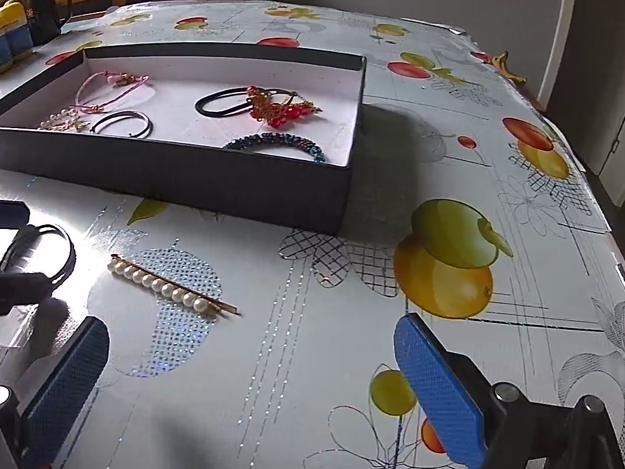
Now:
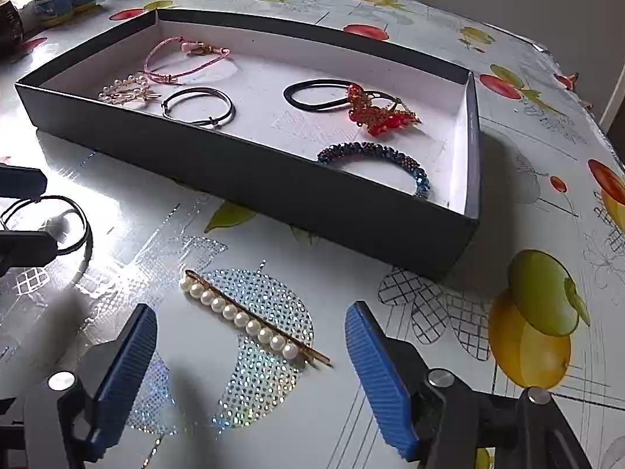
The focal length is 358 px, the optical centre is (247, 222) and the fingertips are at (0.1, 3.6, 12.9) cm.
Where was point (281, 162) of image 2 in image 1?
[188, 154]
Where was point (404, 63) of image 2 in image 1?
[303, 62]
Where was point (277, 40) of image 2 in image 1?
[189, 61]
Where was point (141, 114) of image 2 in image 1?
[74, 134]
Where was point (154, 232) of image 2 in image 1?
[86, 231]
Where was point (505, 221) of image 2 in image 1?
[407, 178]
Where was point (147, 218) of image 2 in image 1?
[80, 221]
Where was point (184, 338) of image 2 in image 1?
[112, 307]
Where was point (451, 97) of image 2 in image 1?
[351, 84]
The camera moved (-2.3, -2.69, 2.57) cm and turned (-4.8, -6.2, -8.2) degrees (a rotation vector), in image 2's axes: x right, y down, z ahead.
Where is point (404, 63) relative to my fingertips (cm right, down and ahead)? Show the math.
In image 1: (303, 62)
Lens distortion: too large to triangulate
Depth ≈ 23.2 cm
Right of the camera ≈ 11.8 cm
Down from the camera ≈ -12.0 cm
From the fingertips = (right, down, depth) - fingertips = (11.8, -12.0, 23.2) - (0.1, 3.6, 12.9) = (11.7, -15.6, 10.3) cm
Would the fingertips close on that exact spot? no
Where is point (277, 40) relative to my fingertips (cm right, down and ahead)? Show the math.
In image 1: (189, 61)
Lens distortion: too large to triangulate
Depth ≈ 27.0 cm
Right of the camera ≈ 2.5 cm
Down from the camera ≈ -15.2 cm
From the fingertips = (right, down, depth) - fingertips = (2.5, -15.2, 27.0) - (0.1, 3.6, 12.9) = (2.4, -18.8, 14.1) cm
Would the fingertips close on that exact spot? no
